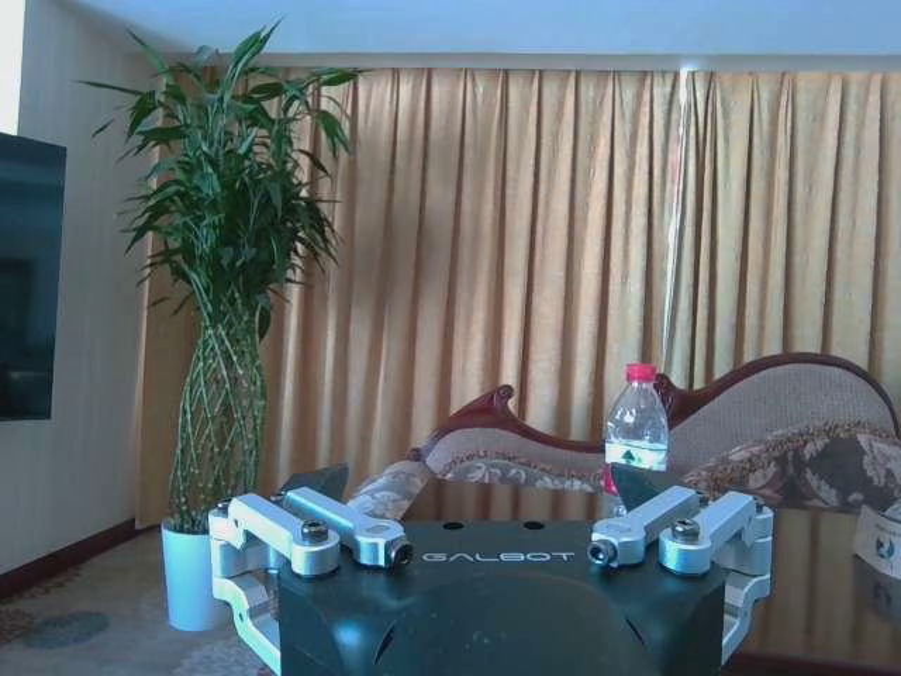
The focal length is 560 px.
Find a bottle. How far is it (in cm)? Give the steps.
Location: (637, 430)
Edge pixels: (606, 440), (668, 442)
Apparent size = sqrt((668 - 606)^2 + (442 - 440)^2) = 62 px
Actual size ≈ 6.5 cm
Distance = focal length * actual size / apparent size = 560 * 6.5 / 62 = 58.7 cm
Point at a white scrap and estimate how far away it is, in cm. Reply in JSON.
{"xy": [877, 535], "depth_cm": 60.6}
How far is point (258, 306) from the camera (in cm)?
201.5
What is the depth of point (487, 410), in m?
2.04
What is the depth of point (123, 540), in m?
2.60
